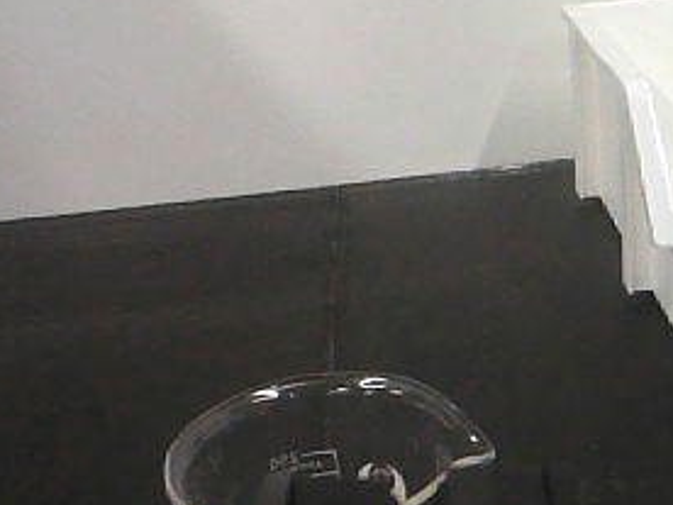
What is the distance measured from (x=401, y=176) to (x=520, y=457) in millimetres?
355

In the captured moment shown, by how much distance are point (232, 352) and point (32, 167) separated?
282mm

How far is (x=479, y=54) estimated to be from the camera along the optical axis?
76.9 centimetres

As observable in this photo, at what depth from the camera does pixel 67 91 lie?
0.784m

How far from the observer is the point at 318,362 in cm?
56.6

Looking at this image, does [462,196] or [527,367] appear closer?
[527,367]

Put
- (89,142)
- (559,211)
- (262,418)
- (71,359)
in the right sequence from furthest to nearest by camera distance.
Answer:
1. (89,142)
2. (559,211)
3. (71,359)
4. (262,418)

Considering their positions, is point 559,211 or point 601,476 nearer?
point 601,476

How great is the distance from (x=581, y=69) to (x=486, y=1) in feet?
0.340

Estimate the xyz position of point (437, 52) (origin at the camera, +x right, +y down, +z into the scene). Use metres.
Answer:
(0.066, -0.129, 0.769)

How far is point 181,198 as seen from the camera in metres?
0.808

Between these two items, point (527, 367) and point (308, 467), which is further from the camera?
point (527, 367)

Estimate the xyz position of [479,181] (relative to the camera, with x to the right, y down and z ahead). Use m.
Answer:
(0.093, -0.046, 0.769)

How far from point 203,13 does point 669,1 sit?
28.8 cm

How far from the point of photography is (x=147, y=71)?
0.778 m

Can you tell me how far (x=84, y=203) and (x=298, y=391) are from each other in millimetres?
484

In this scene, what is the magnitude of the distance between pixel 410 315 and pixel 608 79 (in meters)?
0.153

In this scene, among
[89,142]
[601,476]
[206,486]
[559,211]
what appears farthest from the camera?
[89,142]

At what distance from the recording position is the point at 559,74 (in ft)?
2.535

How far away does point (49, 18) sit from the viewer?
767 mm

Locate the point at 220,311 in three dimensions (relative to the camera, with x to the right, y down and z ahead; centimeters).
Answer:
(-6.0, 3.1, 63.2)

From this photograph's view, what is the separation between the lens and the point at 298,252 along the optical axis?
69.4 centimetres

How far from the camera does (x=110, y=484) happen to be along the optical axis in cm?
49.4
